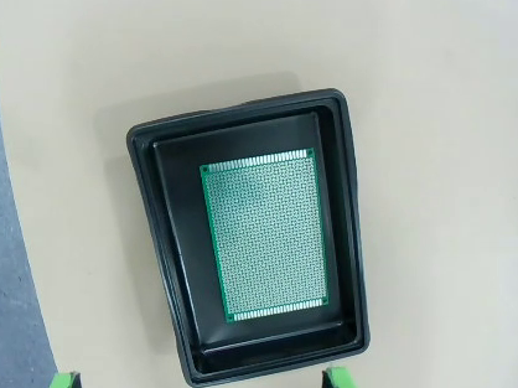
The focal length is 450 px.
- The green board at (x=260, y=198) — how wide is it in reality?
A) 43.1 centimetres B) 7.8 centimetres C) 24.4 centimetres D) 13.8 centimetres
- B
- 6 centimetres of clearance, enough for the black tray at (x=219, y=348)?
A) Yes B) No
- B
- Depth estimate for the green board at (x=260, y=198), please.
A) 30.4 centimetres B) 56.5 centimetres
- A
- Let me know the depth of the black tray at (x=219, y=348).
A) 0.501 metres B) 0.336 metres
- B
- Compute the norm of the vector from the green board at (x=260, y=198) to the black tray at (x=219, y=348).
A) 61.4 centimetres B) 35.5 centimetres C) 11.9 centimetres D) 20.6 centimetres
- C
